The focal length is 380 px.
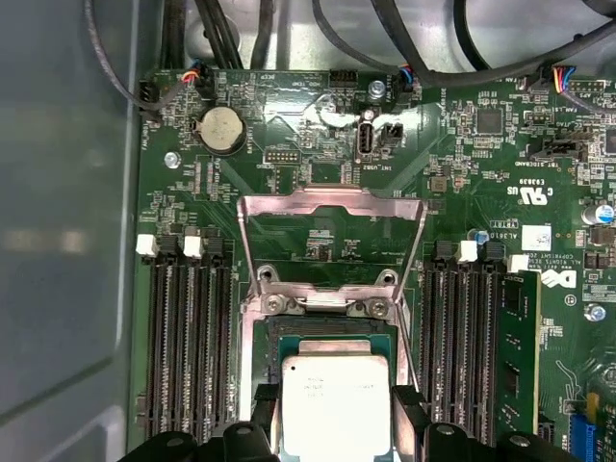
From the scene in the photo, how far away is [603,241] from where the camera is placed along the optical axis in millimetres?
167

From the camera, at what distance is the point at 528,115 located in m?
0.172

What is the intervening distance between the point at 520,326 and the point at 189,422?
0.149 meters

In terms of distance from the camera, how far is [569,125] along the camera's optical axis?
17.2cm

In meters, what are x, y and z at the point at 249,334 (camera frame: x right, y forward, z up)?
(-0.026, 0.174, -0.045)

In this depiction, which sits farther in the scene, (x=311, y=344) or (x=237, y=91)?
(x=237, y=91)

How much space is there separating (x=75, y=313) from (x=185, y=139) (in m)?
0.088

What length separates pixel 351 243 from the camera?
0.573 feet

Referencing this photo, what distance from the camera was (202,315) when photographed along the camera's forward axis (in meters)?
0.174

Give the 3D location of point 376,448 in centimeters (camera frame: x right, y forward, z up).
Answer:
(2.7, 14.6, -8.1)

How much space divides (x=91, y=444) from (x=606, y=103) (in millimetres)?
270

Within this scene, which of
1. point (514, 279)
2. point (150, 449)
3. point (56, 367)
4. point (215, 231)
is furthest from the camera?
point (215, 231)

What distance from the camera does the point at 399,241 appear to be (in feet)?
0.570

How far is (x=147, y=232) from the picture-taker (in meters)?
0.178

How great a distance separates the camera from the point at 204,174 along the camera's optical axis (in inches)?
7.01

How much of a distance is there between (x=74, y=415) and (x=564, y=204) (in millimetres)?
222

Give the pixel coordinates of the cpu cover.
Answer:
[332, 204]
